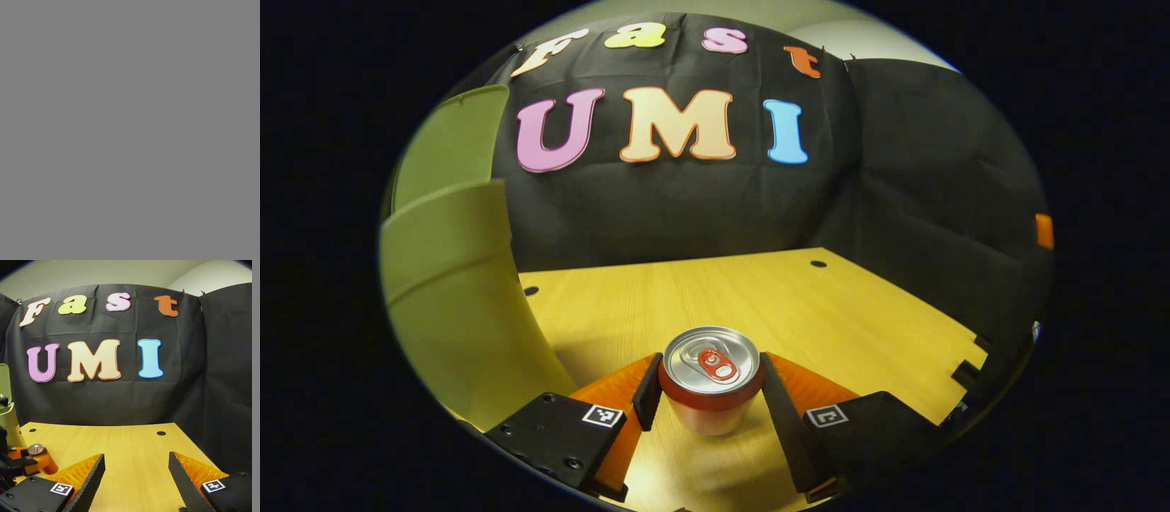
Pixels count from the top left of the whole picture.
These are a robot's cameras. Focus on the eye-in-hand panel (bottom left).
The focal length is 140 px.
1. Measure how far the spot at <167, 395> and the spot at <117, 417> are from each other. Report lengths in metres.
About 0.358 m.
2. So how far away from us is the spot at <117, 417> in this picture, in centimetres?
I'd estimate 84.5 cm.
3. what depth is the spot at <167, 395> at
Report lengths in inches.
Approximately 32.7 in.
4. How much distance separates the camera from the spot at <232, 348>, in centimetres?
Roughly 61.8 cm from the viewpoint.
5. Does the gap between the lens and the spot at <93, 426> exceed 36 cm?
Yep.
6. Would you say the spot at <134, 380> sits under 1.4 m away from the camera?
Yep.
